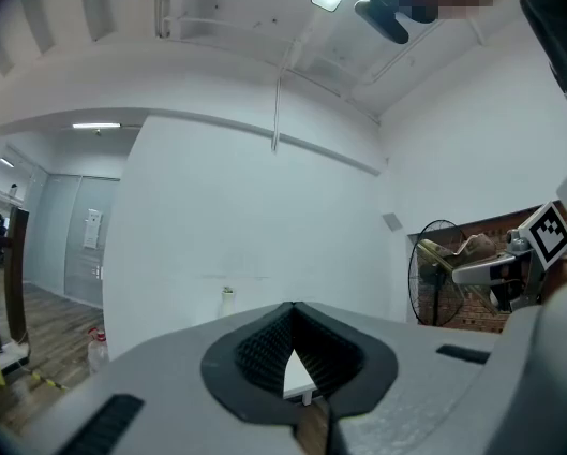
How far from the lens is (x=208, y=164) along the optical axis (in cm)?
100.9

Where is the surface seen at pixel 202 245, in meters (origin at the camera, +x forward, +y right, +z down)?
(0.918, -0.491, 0.108)

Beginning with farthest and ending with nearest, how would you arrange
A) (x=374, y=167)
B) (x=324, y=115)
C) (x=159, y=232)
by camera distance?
(x=374, y=167)
(x=324, y=115)
(x=159, y=232)

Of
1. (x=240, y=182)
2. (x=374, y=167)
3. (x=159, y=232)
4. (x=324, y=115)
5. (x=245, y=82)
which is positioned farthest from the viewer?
(x=374, y=167)

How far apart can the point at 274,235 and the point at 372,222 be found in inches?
40.10

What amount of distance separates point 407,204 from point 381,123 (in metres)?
1.251

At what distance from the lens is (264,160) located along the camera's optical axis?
1166 millimetres

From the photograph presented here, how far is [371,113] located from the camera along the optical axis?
5.831 ft

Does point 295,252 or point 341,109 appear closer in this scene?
point 295,252

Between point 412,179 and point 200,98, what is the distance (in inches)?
84.44

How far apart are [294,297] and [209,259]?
0.609 m

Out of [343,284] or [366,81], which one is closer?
[343,284]

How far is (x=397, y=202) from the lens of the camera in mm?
1526

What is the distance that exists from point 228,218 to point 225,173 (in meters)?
0.318

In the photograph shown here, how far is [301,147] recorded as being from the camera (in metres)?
1.320

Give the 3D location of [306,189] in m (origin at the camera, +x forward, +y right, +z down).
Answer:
(1.251, 0.178, -0.303)

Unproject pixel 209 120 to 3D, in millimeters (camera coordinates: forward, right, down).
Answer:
(1045, -572, -815)

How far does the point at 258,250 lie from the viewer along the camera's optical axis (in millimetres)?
1036

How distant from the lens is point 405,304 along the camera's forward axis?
4.233 ft

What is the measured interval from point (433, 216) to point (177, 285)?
211.9cm

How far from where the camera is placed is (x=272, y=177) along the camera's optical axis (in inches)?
45.89

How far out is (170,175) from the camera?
2.975 ft

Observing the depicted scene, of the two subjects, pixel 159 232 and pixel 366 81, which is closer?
pixel 159 232
